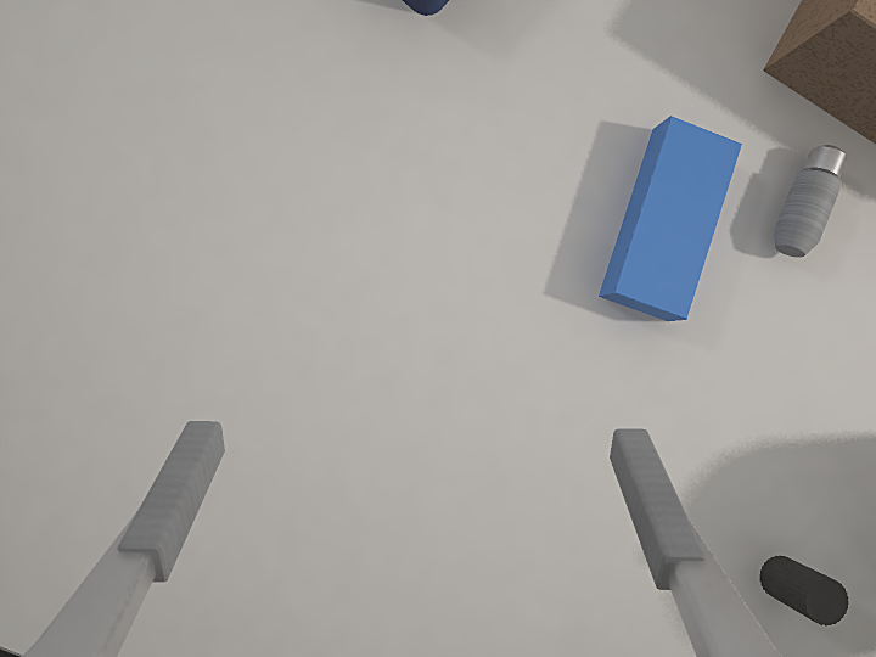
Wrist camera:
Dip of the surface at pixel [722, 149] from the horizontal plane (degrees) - 0 deg
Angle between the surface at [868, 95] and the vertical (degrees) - 0 deg
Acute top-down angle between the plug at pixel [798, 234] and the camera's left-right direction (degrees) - 66 deg
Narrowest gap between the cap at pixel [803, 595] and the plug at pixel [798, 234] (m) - 0.13 meters
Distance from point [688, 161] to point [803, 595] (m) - 0.17 meters
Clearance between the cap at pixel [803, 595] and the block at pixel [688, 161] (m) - 0.11 meters
